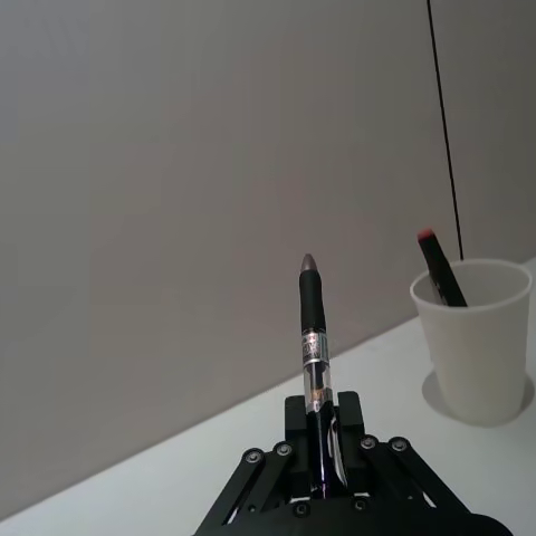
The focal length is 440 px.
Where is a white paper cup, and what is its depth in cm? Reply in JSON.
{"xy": [478, 340], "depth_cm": 30.9}
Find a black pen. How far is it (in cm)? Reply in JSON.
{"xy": [327, 485], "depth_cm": 14.4}
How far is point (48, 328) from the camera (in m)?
0.354
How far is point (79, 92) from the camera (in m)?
0.333
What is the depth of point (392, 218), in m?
0.491
